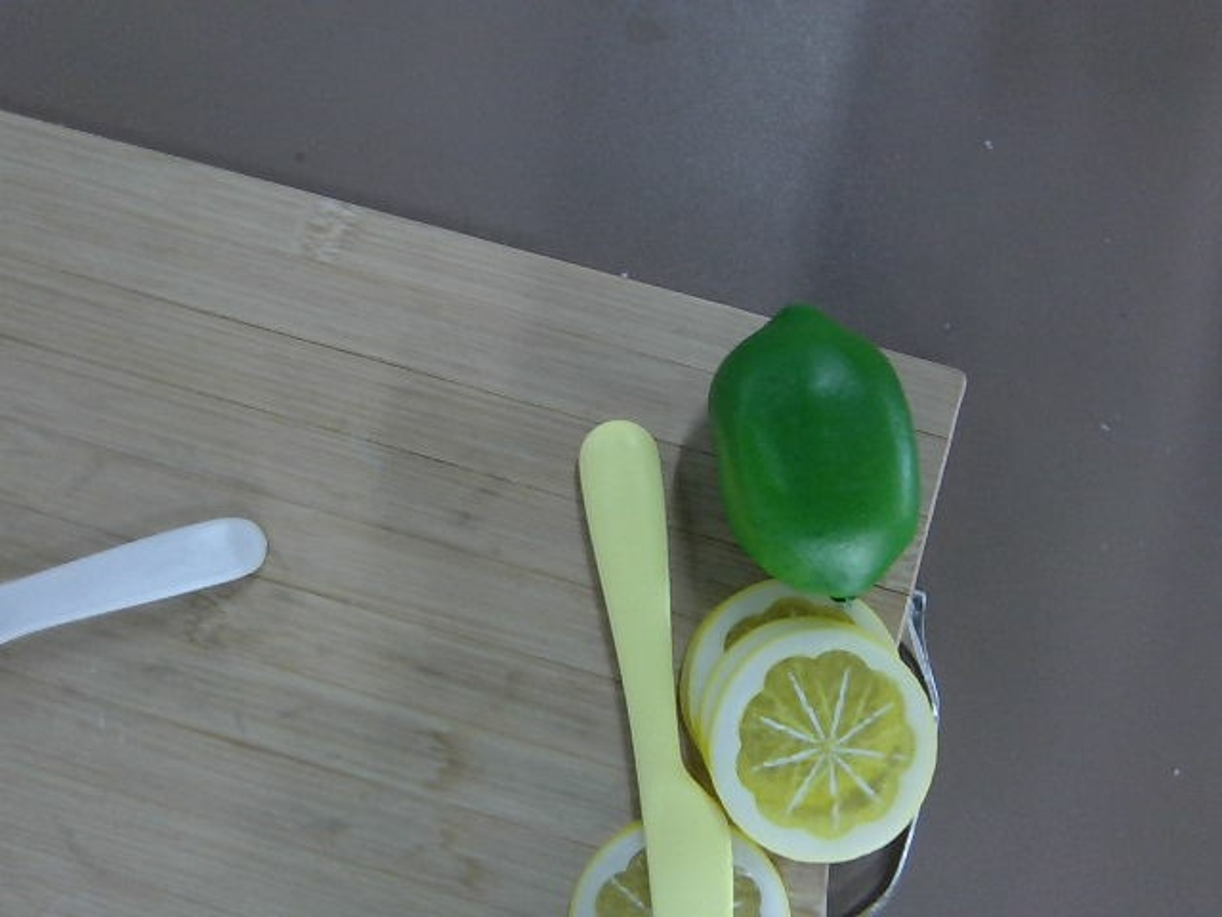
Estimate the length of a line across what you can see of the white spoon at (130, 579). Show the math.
Physical span ≈ 1.6 cm
Endpoints: (121, 545), (137, 604)
Apparent span = sqrt((137 - 121)^2 + (604 - 545)^2) = 61 px
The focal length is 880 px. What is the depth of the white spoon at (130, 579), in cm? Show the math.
Depth = focal length * physical span / apparent span = 880 * 1.6 / 61 = 23.1 cm
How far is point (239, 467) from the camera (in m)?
0.252
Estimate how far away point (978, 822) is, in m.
0.256
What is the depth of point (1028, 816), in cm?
25.6
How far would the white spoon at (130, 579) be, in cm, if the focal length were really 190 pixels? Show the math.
Depth = focal length * physical span / apparent span = 190 * 1.6 / 61 = 5.0 cm
